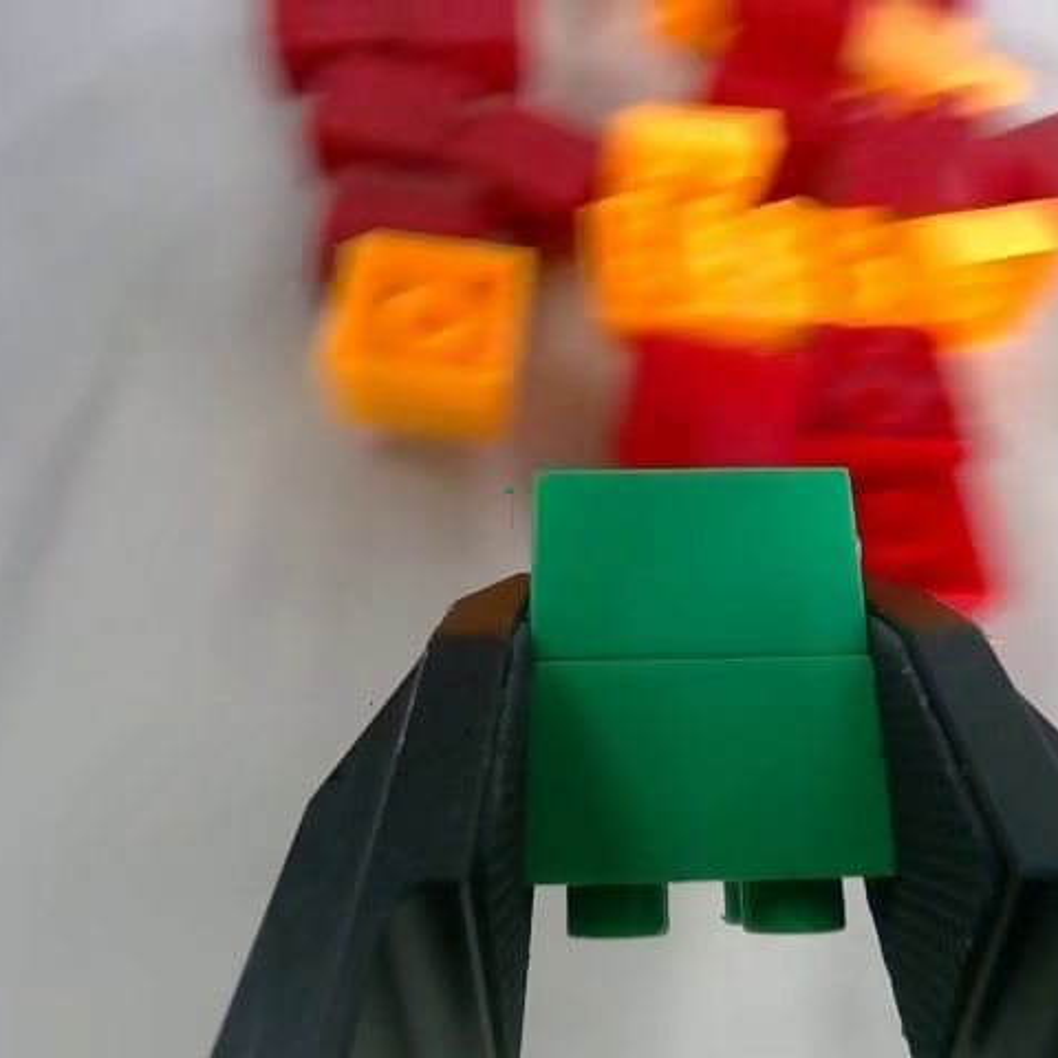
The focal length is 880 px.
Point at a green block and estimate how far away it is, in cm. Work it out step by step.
Location: (657, 563)
Edges: (533, 566), (857, 562)
Apparent size = √((857 - 533)² + (566 - 562)²) = 324 px
Physical size ≈ 3.2 cm
Distance from the camera = focal length × physical size / apparent size = 880 × 3.2 / 324 = 8.7 cm
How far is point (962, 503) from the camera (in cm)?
16.0
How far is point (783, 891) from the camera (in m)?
0.078
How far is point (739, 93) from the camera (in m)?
0.196
